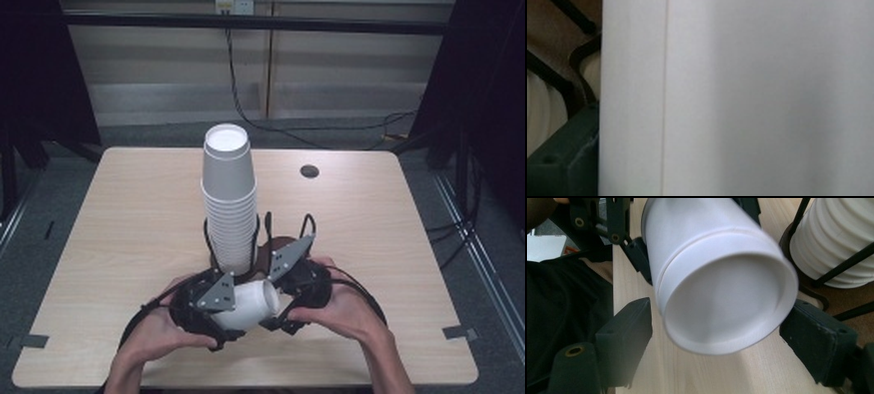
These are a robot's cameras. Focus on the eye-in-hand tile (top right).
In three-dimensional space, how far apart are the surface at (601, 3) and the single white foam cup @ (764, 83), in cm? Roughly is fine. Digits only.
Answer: 17
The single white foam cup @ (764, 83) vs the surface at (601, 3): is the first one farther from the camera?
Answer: No.
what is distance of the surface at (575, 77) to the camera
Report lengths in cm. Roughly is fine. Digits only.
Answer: 18
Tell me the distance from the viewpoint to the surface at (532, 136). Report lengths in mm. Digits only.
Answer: 145
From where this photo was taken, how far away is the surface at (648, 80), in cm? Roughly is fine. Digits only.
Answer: 6
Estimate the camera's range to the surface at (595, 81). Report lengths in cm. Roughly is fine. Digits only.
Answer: 19
